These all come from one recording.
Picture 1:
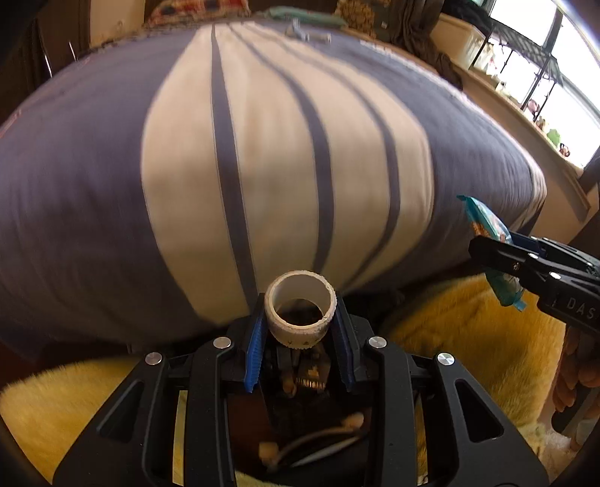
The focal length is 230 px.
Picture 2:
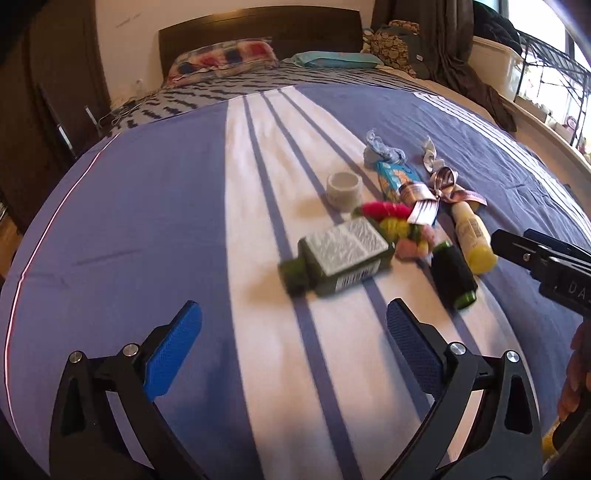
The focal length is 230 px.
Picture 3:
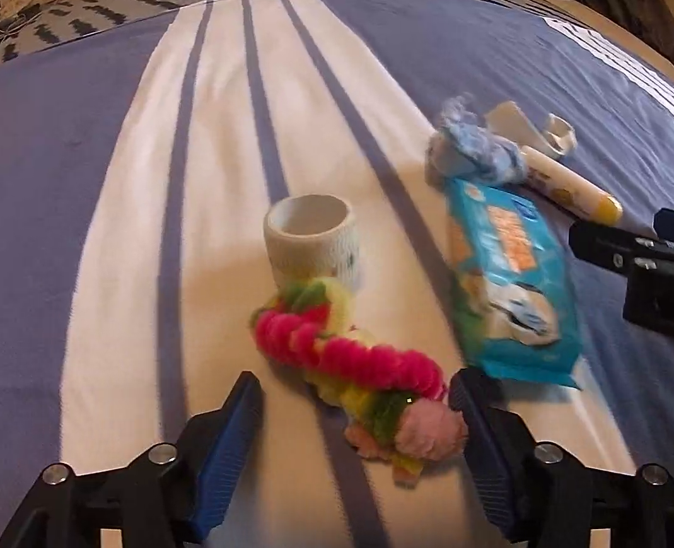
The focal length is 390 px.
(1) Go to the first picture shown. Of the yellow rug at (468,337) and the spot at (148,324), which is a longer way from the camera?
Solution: The yellow rug at (468,337)
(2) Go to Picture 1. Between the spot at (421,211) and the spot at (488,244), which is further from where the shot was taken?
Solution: The spot at (421,211)
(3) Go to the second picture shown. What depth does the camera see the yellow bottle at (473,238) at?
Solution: Approx. 146 mm
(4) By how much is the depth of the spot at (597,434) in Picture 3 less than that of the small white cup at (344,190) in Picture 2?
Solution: 78 mm
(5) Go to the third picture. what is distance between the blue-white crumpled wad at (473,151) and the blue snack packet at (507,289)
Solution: Approx. 67 mm
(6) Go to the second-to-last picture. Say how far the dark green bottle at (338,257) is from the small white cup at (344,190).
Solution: Approx. 70 mm
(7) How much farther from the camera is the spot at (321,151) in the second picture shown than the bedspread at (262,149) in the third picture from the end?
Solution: 161 mm
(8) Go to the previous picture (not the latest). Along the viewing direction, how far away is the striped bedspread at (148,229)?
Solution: Approx. 198 mm
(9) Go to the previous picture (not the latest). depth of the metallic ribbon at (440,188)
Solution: Approx. 194 mm
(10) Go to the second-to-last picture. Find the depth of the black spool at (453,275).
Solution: Approx. 128 mm
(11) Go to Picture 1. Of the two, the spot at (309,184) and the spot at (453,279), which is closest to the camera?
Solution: The spot at (309,184)
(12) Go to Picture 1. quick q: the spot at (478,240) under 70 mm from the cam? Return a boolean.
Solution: False
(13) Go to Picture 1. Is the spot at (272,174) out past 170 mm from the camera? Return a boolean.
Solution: False
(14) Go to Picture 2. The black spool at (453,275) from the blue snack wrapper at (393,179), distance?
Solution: Approx. 107 mm
